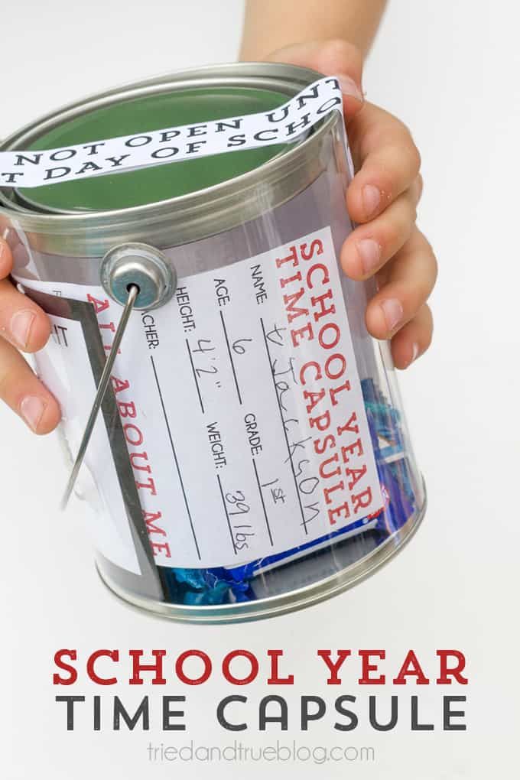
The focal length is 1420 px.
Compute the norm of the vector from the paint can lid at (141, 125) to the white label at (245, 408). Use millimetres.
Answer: roughly 106 mm
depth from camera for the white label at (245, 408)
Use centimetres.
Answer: The camera is 42.7 cm from the white label at (245, 408).
